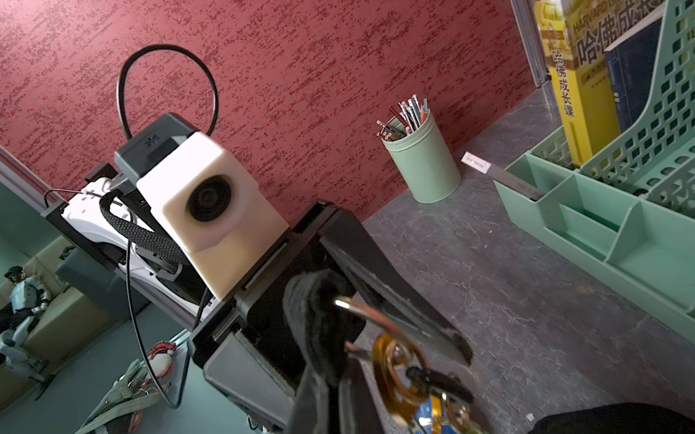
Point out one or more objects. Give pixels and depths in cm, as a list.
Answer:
- orange metal clasp (391, 377): 10.3 cm

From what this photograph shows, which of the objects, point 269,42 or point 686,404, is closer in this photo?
point 686,404

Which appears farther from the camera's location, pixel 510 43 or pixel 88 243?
pixel 510 43

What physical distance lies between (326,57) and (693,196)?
0.58 meters

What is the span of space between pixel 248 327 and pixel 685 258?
45.7 centimetres

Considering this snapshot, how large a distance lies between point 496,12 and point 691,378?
67.2 centimetres

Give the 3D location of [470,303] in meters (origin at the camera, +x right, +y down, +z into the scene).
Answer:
(0.177, 0.115, 0.512)

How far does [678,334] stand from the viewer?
370mm

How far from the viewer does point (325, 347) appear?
84 millimetres

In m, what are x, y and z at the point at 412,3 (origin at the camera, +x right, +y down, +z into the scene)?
(0.132, -0.408, 0.667)

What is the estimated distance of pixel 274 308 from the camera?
16.5 cm

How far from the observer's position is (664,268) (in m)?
0.39

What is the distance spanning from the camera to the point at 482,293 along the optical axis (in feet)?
1.68

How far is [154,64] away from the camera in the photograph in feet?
1.92

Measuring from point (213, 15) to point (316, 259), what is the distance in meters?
0.59

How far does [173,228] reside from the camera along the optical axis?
0.12 metres

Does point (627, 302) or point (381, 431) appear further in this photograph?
point (627, 302)

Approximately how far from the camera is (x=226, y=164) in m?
0.12
